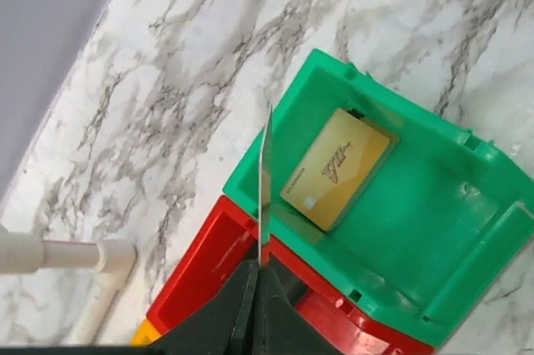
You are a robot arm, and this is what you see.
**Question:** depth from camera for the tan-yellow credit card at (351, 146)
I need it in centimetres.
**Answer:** 34.1 centimetres

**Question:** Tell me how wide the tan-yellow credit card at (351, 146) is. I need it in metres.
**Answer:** 0.056 metres

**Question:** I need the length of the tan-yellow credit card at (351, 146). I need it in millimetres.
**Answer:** 89 millimetres

